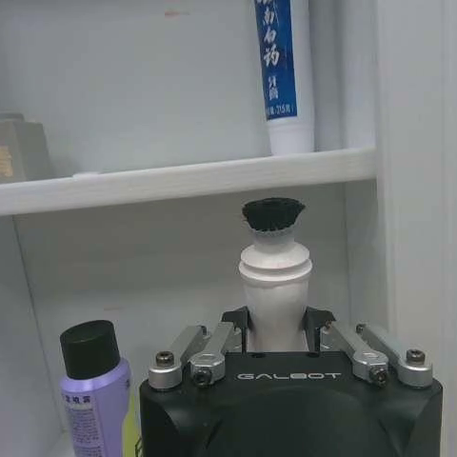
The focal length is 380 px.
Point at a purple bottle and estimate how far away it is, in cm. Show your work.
Position in the image: (96, 385)
Endpoints: (61, 388), (129, 388)
Size in pixels = 129 - 61 = 68 px
Real size ≈ 4.2 cm
Depth = focal length · real size / size in pixels = 380 · 4.2 / 68 = 23.5 cm
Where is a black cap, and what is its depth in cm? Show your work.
Position in the image: (89, 347)
Endpoints: (84, 323), (95, 376)
Size in pixels = √((95 - 84)² + (376 - 323)²) = 54 px
Real size ≈ 3.7 cm
Depth = focal length · real size / size in pixels = 380 · 3.7 / 54 = 26.0 cm
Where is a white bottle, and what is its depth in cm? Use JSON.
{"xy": [276, 266], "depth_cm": 18.4}
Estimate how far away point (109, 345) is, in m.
0.244
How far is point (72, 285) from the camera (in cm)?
29.5
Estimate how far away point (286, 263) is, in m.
0.185
